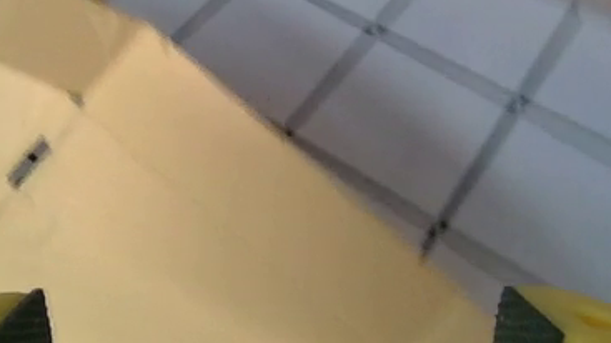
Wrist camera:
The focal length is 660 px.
What left-right shift would put the TCP in line with the paper box at [248, 327]?
Should be 0.5 cm left.

From this vantage point, how far off is the paper box at [248, 327]?
Approximately 22.6 cm.

